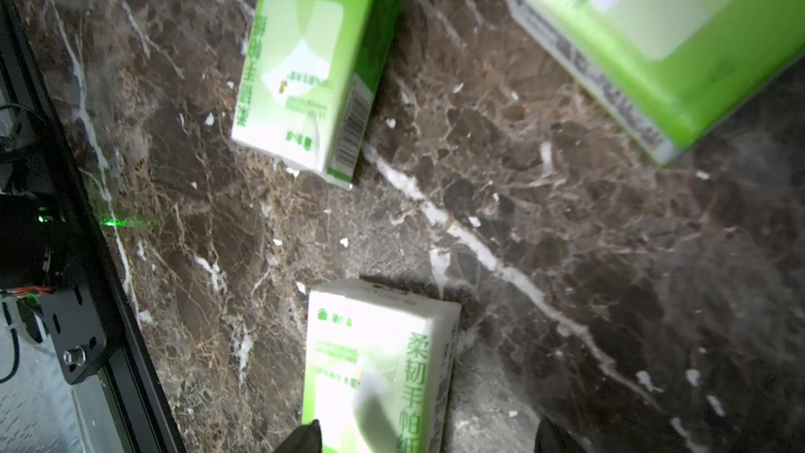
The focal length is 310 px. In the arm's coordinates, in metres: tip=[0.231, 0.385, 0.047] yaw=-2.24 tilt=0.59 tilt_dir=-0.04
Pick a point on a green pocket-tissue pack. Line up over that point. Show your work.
Green pocket-tissue pack: pixel (374, 384)
Going straight down, the gripper lands at: (439, 418)
Gap right in the picture: about -0.021 m
Gap up in the picture: about 0.011 m
Picture right, in the arm's axes = (cos(yaw), sin(yaw)) = (cos(-2.24), sin(-2.24)) = (-0.620, -0.784)
Picture up, in the arm's axes = (-sin(yaw), cos(yaw)) = (0.784, -0.620)
Move = gap right * picture right + gap up * picture up = -0.021 * (-0.620, -0.784) + 0.011 * (0.784, -0.620) = (0.022, 0.010) m
Goal = tip + move = (0.231, 0.385) + (0.022, 0.010) = (0.253, 0.395) m
Length of the move = sqrt(0.022^2 + 0.010^2) = 0.024 m
Lined up before the move (within 0.02 m)? 0.024 >= 0.02, so no
